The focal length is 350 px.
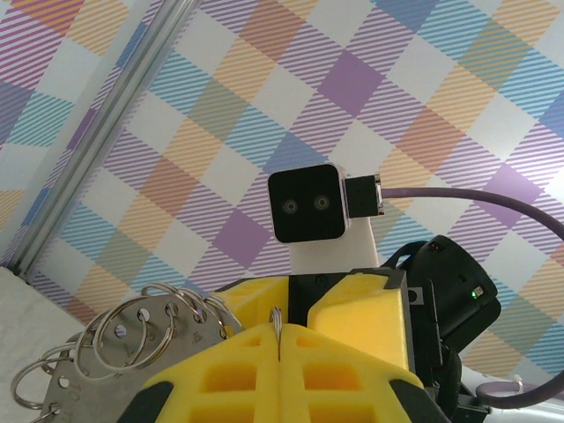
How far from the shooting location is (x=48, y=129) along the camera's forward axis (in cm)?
55.6

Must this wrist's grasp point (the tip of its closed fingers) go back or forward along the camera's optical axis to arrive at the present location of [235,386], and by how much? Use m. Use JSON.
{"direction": "back", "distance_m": 0.020}

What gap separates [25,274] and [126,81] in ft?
1.46

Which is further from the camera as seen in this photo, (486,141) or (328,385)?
(486,141)

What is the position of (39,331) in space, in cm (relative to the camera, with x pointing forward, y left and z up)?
(56.9, 39.5, -19.8)

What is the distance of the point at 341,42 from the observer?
2.014 ft

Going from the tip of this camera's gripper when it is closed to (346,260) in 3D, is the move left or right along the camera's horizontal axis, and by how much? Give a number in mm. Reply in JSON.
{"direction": "right", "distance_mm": 39}

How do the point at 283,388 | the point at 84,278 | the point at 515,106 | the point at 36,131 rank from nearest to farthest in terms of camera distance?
the point at 283,388
the point at 36,131
the point at 515,106
the point at 84,278

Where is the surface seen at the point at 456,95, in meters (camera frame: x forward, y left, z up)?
(0.607, -0.317, 0.207)

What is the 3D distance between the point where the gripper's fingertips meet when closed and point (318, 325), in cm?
1.4

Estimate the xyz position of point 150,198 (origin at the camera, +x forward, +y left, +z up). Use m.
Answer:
(0.680, 0.249, 0.027)

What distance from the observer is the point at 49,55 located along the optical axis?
0.47 meters

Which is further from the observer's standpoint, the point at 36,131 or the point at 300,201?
the point at 36,131

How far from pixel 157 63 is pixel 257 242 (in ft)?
1.26

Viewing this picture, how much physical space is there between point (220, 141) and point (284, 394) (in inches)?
24.70

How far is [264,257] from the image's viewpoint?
0.67 meters

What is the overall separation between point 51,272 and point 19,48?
1.519ft

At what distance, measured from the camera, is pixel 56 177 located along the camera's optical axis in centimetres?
64.9

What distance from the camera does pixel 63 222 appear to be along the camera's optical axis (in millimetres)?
695

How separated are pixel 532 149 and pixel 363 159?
297 millimetres

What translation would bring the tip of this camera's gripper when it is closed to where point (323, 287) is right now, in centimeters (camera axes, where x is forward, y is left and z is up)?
(8.6, -2.3, -0.4)

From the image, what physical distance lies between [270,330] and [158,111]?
654 millimetres

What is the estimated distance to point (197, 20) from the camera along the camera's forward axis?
2.072ft

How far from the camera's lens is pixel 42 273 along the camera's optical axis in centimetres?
71.6

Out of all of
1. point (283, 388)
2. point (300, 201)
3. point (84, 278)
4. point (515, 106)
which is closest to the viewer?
point (283, 388)

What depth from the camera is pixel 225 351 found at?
75mm

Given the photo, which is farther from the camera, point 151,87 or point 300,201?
point 151,87
